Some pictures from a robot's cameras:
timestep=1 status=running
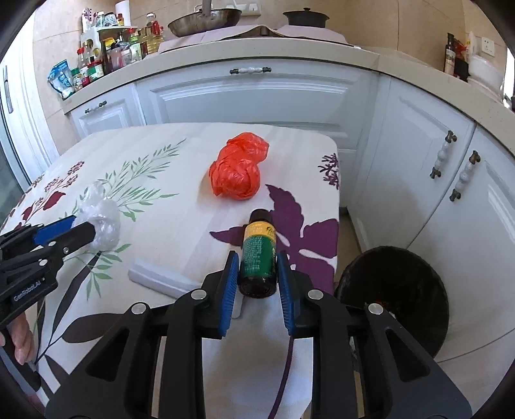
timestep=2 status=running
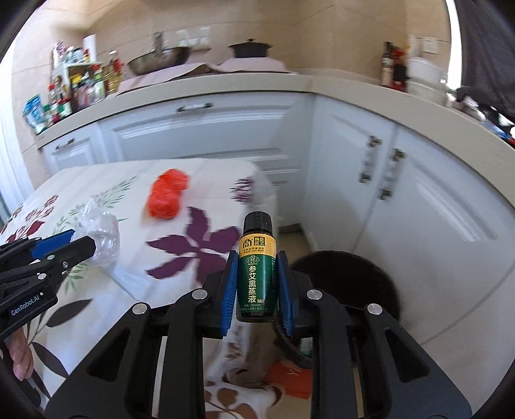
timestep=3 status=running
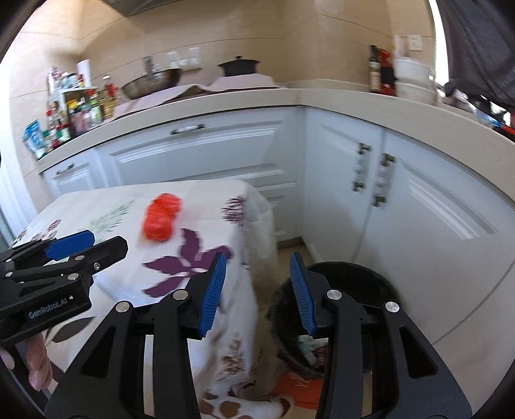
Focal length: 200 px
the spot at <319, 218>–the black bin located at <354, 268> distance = 342 mm
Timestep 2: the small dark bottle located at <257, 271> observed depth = 103 mm
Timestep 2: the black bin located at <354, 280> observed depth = 416 mm
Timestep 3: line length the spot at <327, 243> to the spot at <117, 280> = 658 mm
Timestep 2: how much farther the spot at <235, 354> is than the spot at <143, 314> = 179 mm
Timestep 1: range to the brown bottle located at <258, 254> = 118 mm
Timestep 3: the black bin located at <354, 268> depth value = 396 mm
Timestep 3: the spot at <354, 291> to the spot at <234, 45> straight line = 1286 mm
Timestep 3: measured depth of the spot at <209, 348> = 142 mm
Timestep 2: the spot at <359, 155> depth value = 449 mm
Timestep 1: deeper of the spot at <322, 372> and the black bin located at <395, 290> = The black bin located at <395, 290>
